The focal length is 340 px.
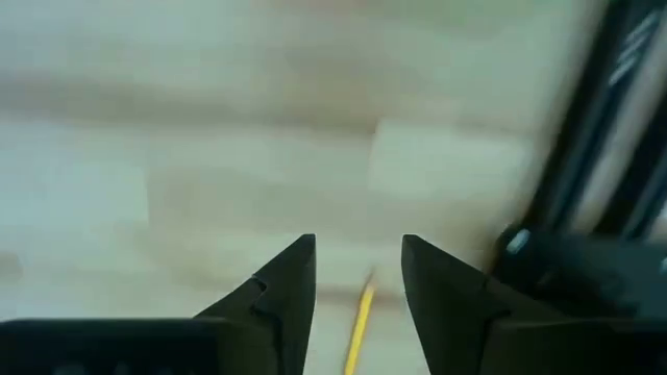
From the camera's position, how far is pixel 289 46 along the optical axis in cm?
20.0

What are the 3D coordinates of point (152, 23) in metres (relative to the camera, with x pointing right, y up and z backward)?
(-0.104, 0.098, -0.196)

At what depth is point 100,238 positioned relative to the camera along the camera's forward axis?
25.0 cm

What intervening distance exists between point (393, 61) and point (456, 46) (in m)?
0.038

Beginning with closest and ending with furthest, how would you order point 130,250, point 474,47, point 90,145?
1. point 474,47
2. point 90,145
3. point 130,250

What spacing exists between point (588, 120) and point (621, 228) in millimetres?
79

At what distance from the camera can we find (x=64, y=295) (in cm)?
27.0

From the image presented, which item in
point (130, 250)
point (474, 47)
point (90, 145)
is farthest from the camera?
point (130, 250)

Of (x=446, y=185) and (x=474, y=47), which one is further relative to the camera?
(x=446, y=185)

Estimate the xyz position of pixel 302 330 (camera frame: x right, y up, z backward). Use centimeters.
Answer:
(-0.7, -3.4, -8.1)

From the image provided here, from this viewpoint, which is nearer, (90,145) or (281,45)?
(281,45)

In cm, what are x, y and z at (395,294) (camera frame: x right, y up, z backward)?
(5.1, -8.2, -26.6)

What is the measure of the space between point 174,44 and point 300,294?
0.187 m

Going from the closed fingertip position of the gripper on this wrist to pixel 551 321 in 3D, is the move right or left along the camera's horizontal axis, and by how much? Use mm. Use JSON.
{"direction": "right", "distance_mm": 27}

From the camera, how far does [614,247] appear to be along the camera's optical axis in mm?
219

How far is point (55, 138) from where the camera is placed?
8.74 inches

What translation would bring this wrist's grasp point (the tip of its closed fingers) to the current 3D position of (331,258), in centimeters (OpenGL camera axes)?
(-1.0, -3.3, -14.5)

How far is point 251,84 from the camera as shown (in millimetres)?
209

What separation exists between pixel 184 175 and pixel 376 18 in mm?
159

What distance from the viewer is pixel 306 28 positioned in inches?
7.74

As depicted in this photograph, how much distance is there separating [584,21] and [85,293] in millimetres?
396

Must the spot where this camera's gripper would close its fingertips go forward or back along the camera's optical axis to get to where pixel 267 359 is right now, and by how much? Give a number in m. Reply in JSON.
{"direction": "back", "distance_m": 0.058}

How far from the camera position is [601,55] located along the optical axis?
0.641 feet

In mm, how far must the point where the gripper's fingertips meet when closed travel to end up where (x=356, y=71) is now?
132

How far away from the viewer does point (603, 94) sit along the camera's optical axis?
0.196 meters

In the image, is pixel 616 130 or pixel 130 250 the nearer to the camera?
pixel 616 130

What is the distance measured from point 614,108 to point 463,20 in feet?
0.343
